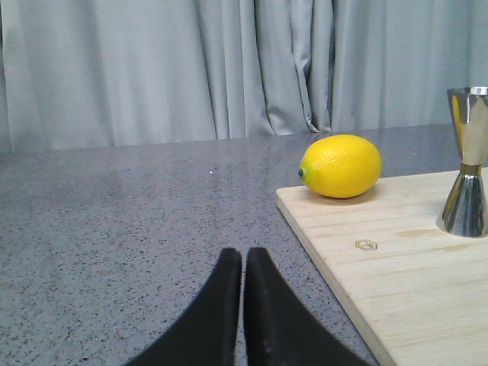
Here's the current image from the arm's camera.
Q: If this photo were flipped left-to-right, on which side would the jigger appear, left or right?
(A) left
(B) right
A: (A) left
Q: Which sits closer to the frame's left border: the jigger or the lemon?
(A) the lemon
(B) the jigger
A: (A) the lemon
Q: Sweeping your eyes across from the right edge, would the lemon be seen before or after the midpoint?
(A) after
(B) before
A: (B) before
